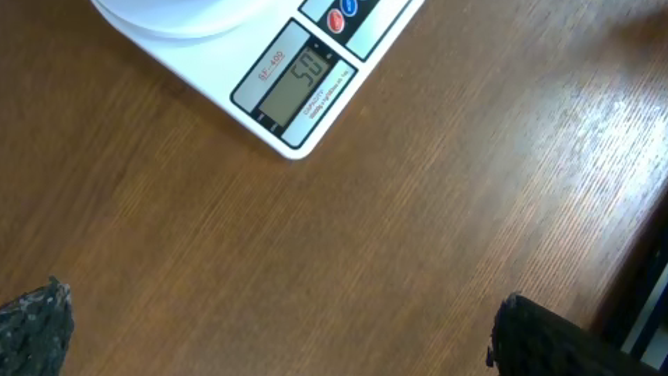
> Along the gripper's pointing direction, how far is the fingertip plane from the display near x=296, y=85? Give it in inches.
8.4 in
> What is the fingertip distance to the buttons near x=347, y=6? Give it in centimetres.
24.6 cm
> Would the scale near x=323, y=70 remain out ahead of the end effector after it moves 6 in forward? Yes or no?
yes
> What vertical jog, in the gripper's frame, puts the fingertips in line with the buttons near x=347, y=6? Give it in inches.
up 1.2 in
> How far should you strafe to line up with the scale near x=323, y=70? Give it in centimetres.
right 2.1 cm
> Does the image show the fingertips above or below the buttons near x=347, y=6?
below
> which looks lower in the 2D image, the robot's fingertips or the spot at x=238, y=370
the spot at x=238, y=370
